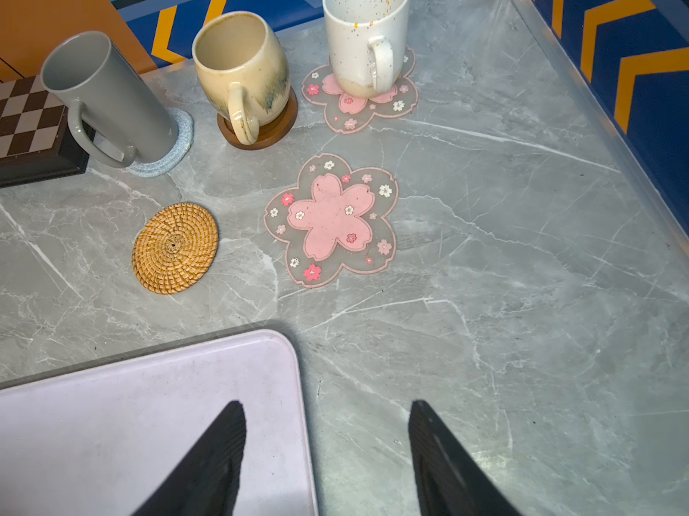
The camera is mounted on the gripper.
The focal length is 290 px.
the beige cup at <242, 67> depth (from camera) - 28 centimetres
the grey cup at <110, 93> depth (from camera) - 29 centimetres
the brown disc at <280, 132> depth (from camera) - 36 centimetres
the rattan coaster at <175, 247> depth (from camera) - 33 centimetres
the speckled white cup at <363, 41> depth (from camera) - 29 centimetres
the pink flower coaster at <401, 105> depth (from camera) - 36 centimetres
